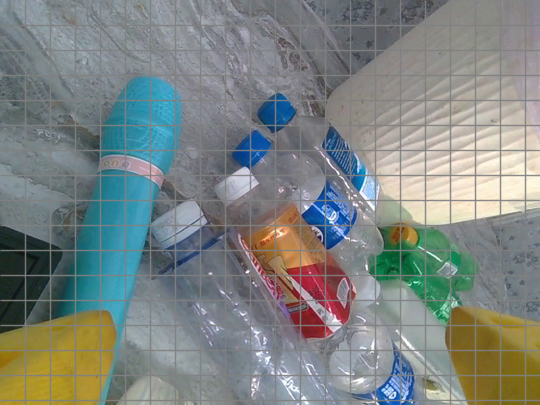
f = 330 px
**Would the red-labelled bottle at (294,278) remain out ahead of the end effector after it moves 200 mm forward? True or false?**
False.

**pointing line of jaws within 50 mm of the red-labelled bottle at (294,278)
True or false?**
False.

